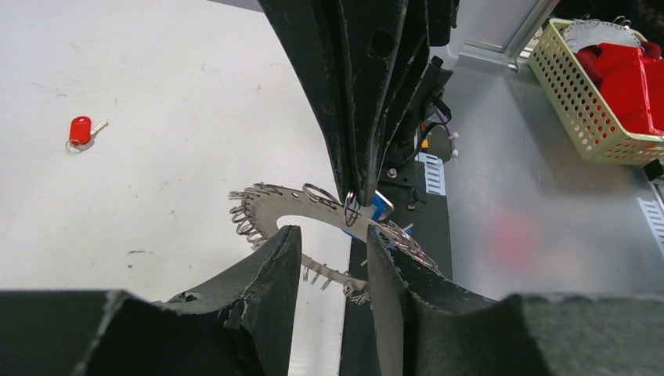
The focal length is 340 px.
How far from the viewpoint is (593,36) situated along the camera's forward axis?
0.614 metres

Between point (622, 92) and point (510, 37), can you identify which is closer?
point (622, 92)

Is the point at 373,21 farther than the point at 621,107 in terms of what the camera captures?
No

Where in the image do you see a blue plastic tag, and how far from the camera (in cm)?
(381, 207), 17.7 cm

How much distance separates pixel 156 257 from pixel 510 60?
2.338 ft

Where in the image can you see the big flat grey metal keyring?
(269, 205)

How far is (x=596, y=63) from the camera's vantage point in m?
0.567

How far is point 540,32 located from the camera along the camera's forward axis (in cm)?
66.6

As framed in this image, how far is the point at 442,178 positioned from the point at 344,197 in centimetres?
36.4

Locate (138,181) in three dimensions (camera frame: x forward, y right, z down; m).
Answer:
(0.401, -0.234, -0.012)

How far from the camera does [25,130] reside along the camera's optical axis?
410 mm

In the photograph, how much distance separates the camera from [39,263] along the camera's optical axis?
33.5 cm

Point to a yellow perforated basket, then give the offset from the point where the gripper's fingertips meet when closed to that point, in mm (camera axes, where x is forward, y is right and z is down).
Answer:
(582, 117), offset (410, 413, -141)

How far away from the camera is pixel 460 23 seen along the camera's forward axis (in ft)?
1.184

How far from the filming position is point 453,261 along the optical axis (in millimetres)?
423

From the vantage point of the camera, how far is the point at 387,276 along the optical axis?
0.300 feet

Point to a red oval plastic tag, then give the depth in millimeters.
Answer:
(80, 130), 417 millimeters

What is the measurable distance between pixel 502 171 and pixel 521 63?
308mm

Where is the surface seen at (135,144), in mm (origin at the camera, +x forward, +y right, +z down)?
(428, -254, -60)

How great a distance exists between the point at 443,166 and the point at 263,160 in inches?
10.29

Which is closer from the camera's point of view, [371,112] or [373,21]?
[373,21]
